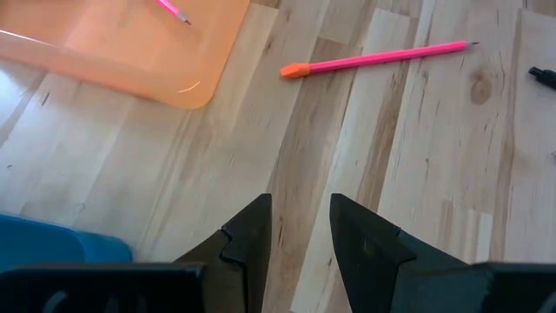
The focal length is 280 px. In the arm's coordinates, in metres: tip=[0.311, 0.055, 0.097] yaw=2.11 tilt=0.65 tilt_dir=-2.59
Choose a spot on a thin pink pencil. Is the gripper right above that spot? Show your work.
Thin pink pencil: at (178, 16)
Going straight down, the gripper lands at: (295, 227)
Error right in the picture ≈ -0.108 m
Error up in the picture ≈ 0.196 m
Picture right, in the arm's axes = (cos(yaw), sin(yaw)) = (cos(2.11), sin(2.11)) = (-0.513, 0.858)
Picture up, in the arm's axes = (-sin(yaw), cos(yaw)) = (-0.858, -0.513)
Move = error right × picture right + error up × picture up = -0.108 × (-0.513, 0.858) + 0.196 × (-0.858, -0.513) = (-0.113, -0.193) m
New position = tip + move = (0.311, 0.055) + (-0.113, -0.193) = (0.198, -0.138) m
Distance to move = √((-0.113)² + (-0.193)²) = 0.224 m
Lined up (within 0.02 m)? 0.224 ≥ 0.02, so no
